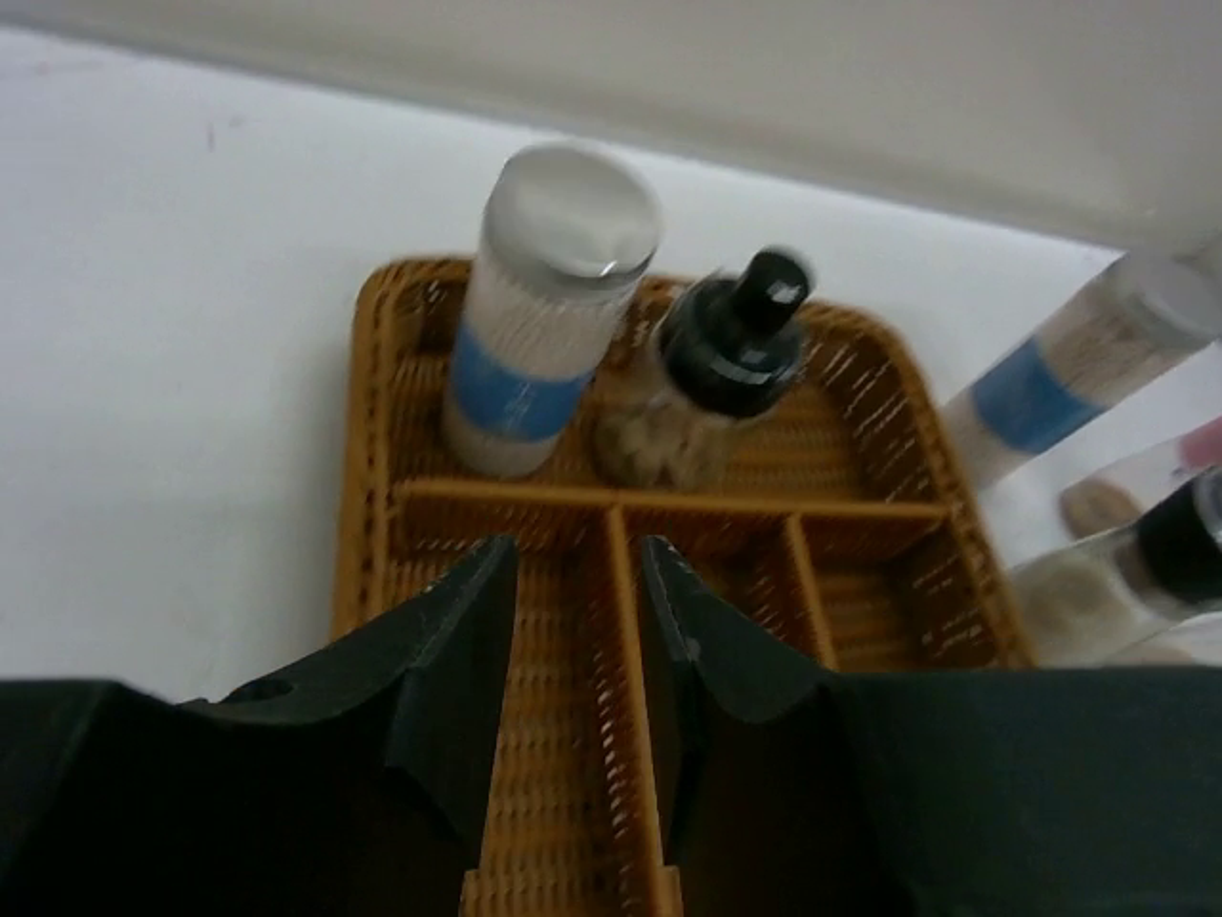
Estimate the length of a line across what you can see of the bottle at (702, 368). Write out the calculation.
Physical size ≈ 5.7 cm
Endpoints: (653, 330), (763, 416)
Apparent size = √((763 − 653)² + (416 − 330)²) = 140 px
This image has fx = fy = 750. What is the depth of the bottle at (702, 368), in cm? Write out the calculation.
Depth = focal length × physical size ÷ apparent size = 750 × 5.7 ÷ 140 = 30.5 cm
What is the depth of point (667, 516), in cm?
31.9
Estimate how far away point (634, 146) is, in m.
0.540
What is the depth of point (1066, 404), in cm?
39.1
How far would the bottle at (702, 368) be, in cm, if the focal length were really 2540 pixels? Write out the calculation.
Depth = focal length × physical size ÷ apparent size = 2540 × 5.7 ÷ 140 = 103.4 cm
